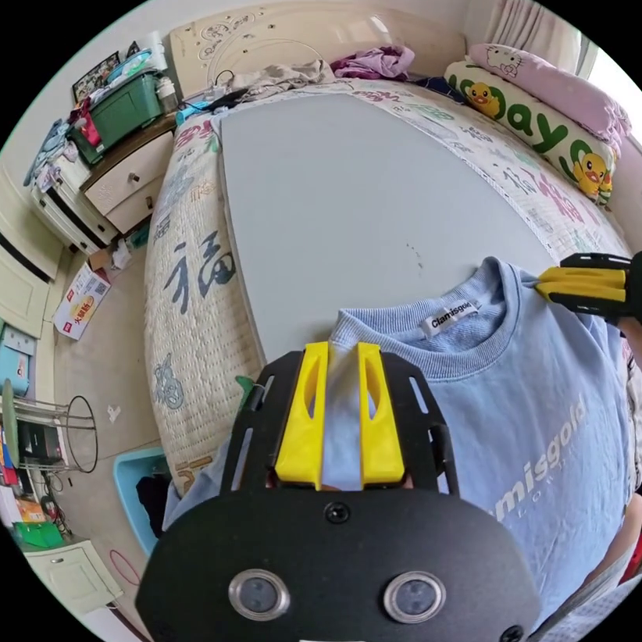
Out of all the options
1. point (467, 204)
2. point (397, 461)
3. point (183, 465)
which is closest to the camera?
point (397, 461)

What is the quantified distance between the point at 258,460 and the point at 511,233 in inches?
14.75

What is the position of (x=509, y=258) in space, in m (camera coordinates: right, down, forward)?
(0.234, -0.085, 0.206)

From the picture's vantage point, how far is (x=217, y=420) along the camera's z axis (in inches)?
6.92

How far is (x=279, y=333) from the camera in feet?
0.60

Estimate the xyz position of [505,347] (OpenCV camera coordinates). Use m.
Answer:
(0.170, 0.022, 0.157)

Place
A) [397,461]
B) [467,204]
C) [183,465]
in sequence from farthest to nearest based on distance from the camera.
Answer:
1. [467,204]
2. [183,465]
3. [397,461]

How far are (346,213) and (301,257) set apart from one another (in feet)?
0.26

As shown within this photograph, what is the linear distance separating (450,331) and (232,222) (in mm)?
263

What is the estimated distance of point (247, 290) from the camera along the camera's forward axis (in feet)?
0.67

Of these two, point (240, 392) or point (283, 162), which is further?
point (283, 162)

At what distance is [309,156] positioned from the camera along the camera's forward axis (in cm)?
29.4

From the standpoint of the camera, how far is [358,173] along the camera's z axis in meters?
0.27

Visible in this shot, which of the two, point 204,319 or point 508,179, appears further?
point 508,179

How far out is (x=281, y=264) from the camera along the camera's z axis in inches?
8.35

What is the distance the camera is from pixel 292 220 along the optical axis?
9.28 inches

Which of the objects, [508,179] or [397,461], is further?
[508,179]

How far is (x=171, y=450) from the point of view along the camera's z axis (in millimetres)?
174

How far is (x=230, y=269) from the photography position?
0.766 feet

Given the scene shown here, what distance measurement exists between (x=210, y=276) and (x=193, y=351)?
87 mm

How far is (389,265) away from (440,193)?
0.17 metres

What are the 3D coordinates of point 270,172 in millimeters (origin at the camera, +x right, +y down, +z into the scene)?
(-78, -219, 281)

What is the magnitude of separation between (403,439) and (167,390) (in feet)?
0.78
